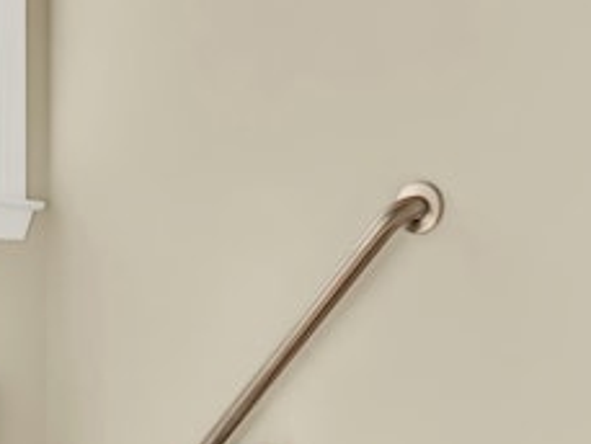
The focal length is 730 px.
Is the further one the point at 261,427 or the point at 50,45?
the point at 50,45

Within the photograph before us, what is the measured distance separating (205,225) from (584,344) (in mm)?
807

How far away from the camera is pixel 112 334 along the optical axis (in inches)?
67.6

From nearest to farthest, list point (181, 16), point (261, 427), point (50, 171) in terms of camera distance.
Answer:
point (261, 427)
point (181, 16)
point (50, 171)

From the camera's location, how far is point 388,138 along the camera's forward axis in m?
1.24

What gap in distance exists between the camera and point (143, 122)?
5.51 feet

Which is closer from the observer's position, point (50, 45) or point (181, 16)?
point (181, 16)

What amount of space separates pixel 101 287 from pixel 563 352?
1.12m

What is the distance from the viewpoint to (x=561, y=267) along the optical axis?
1031mm

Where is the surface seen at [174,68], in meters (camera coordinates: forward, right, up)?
(1.62, -0.25, 0.32)

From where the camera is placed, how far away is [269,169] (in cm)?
141

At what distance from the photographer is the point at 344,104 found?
51.4 inches

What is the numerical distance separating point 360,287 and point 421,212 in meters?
0.18

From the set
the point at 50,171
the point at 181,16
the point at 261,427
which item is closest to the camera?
the point at 261,427

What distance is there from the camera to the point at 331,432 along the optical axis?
1271 millimetres

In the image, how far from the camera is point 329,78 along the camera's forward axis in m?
1.33

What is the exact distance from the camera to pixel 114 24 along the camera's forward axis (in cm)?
177

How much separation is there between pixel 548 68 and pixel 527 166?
0.47 feet

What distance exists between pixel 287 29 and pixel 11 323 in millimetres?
1025

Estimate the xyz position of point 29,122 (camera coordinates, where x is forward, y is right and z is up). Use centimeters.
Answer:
(192, -66, 24)

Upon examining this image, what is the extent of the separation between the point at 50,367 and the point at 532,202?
1339mm

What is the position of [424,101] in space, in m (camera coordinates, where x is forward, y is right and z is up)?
(1.20, 0.21, 0.19)

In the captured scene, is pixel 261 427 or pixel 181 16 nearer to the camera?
pixel 261 427
